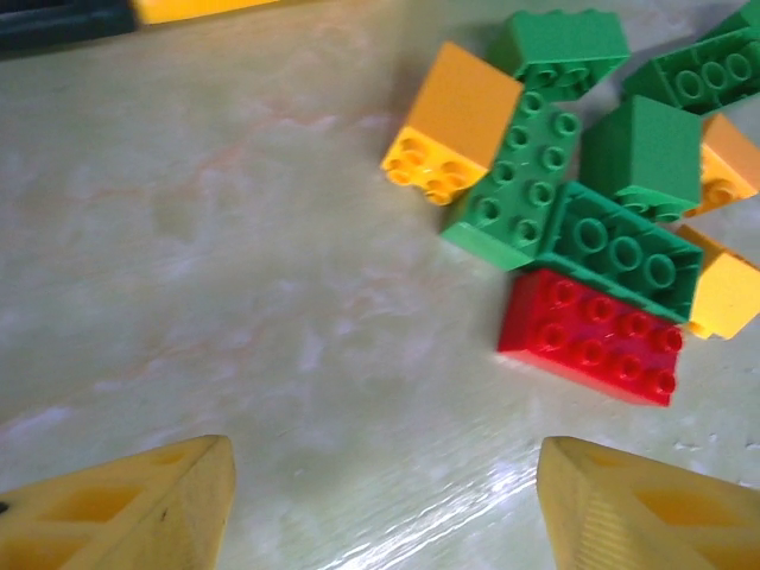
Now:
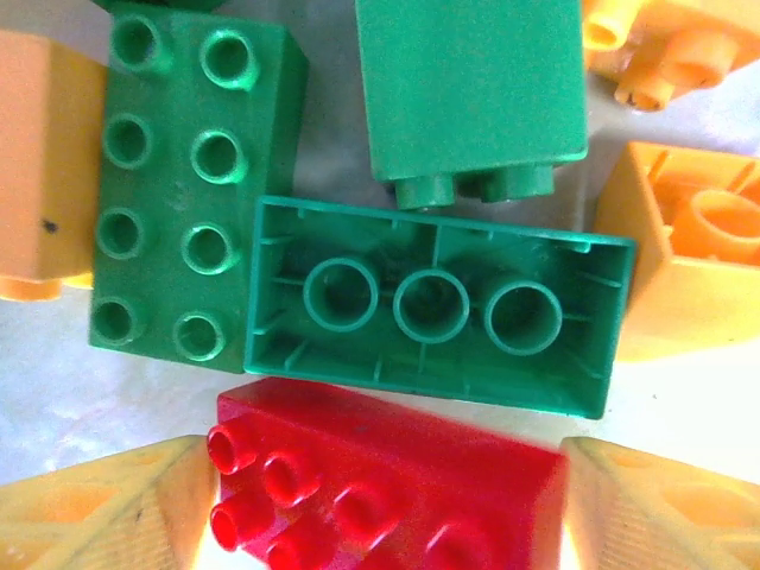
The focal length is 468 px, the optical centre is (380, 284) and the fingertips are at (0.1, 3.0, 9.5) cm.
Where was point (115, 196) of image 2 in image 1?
[506, 157]
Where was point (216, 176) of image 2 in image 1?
[552, 165]
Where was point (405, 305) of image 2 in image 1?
[616, 249]
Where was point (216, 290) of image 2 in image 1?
[538, 213]
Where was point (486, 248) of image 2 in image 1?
[650, 237]
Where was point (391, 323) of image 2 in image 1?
[607, 256]
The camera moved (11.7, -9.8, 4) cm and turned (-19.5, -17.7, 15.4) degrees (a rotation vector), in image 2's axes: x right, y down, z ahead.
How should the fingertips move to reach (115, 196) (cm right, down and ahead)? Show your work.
Match in image 1: (506, 157)
Lens distortion: small
With the camera's turn undone = (506, 157) rotated by (19.5, 17.7, -15.4) degrees = (646, -144)
Shift in x = 646 - 115 = 531 px
Pixels from centre = 646 - 380 = 266 px
Depth = (focal length × move right - pixels from centre × move ahead) / shift = (468 × 11.7 - 266 × 4) / 531 = (5475.6 - 1064) / 531 = 4411.6 / 531 = 8.3 cm
Right of the camera = (x - centre x) × depth / focal length = (115 - 380) × 8.3 / 468 = -4.7 cm
Down from the camera = (y - centre y) × depth / focal length = (196 - 284) × 8.3 / 468 = -1.6 cm
Offset = (right, down, depth) - fingertips = (-4.7, -1.6, 8.3) - (0.1, 3.0, 9.5) = (-4.8, -4.6, -1.2) cm
Between the fingers? no
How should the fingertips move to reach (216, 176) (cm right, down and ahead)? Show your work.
Match in image 1: (552, 165)
Lens distortion: small
With the camera's turn undone = (552, 165) rotated by (19.5, 17.7, -15.4) degrees = (720, -165)
Shift in x = 720 - 216 = 504 px
Pixels from centre = 720 - 380 = 340 px
Depth = (focal length × move right - pixels from centre × move ahead) / shift = (468 × 11.7 - 340 × 4) / 504 = (5475.6 - 1360) / 504 = 4115.6 / 504 = 8.2 cm
Right of the camera = (x - centre x) × depth / focal length = (216 - 380) × 8.2 / 468 = -2.9 cm
Down from the camera = (y - centre y) × depth / focal length = (176 - 284) × 8.2 / 468 = -1.9 cm
Offset = (right, down, depth) - fingertips = (-2.9, -1.9, 8.2) - (0.1, 3.0, 9.5) = (-3.0, -4.9, -1.3) cm
Between the fingers? no
